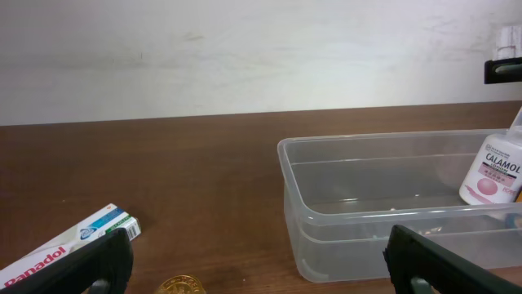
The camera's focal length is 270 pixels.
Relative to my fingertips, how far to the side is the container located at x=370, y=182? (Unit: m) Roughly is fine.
Right by 0.14 metres.
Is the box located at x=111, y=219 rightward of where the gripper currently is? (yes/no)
No.
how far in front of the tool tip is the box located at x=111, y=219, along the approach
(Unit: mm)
163 millimetres.
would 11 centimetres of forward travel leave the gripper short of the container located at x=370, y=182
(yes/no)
Yes.
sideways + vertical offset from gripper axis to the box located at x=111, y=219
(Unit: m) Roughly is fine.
Left by 0.17 metres; down by 0.13 metres.
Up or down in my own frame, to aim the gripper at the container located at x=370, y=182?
Down.
